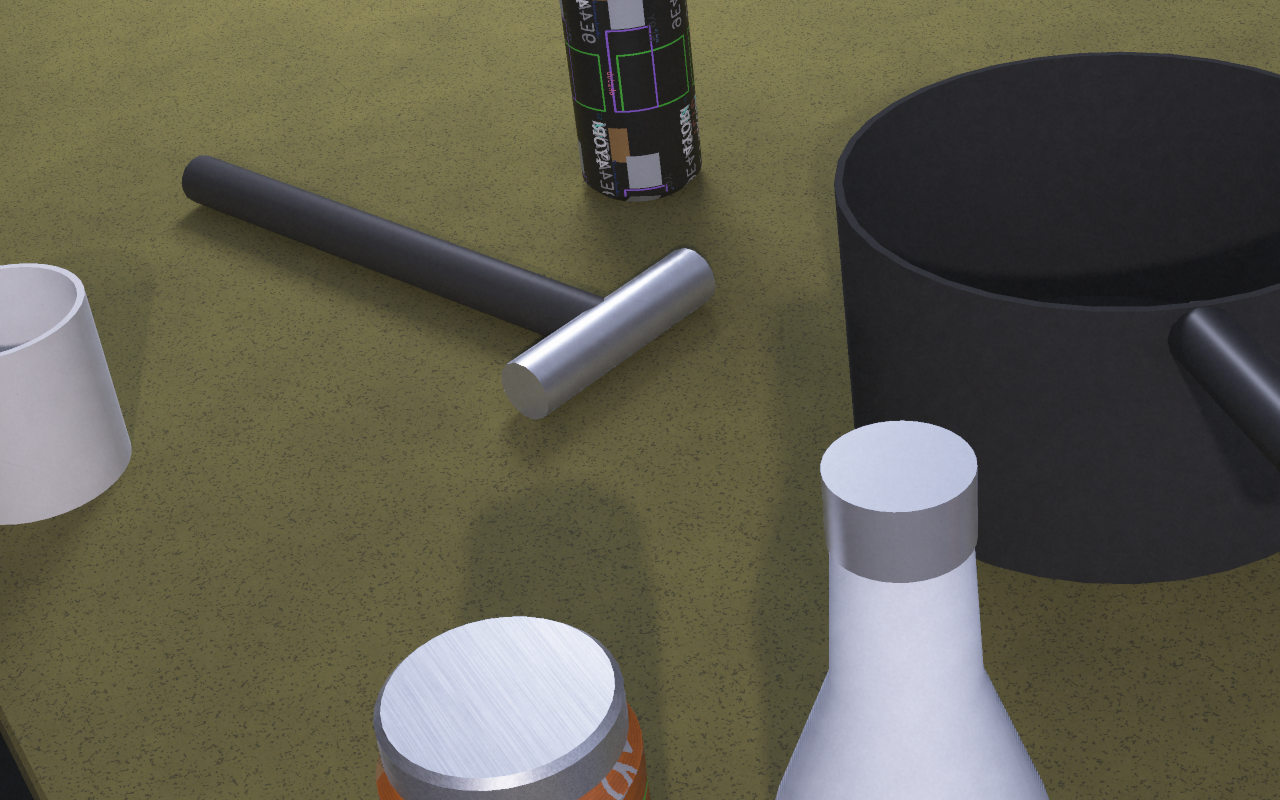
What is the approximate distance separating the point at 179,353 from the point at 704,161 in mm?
283

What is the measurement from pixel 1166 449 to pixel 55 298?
1.487 feet

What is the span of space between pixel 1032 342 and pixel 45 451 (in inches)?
15.45

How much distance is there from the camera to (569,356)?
2.679 feet

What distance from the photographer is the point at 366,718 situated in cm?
67.8

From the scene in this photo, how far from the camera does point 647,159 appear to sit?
95.4 centimetres

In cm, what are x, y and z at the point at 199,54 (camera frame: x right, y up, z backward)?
(-26.6, 20.9, -118.8)

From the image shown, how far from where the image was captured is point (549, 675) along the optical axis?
1.549 ft

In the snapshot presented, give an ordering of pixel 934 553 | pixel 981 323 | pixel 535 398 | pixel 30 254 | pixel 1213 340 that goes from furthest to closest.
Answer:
pixel 30 254 > pixel 535 398 > pixel 981 323 > pixel 1213 340 > pixel 934 553

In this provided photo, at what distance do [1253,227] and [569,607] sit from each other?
320mm

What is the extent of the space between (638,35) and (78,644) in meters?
0.384

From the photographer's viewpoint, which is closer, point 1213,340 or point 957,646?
point 957,646

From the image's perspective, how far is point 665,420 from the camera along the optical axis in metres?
0.811

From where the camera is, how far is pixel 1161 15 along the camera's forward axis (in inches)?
43.00

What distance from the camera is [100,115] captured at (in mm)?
1128

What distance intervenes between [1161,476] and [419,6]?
687 mm

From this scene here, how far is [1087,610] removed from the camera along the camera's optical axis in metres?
0.686

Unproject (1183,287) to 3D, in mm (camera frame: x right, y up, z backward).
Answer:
(230, 48, -832)

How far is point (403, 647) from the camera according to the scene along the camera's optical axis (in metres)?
0.707

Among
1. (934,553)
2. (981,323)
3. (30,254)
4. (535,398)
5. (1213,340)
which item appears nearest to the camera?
(934,553)

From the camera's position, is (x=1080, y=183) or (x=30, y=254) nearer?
(x=1080, y=183)

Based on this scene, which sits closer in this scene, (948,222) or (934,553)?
(934,553)

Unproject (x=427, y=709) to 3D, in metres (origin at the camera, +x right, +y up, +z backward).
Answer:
(-0.050, -0.073, -0.467)
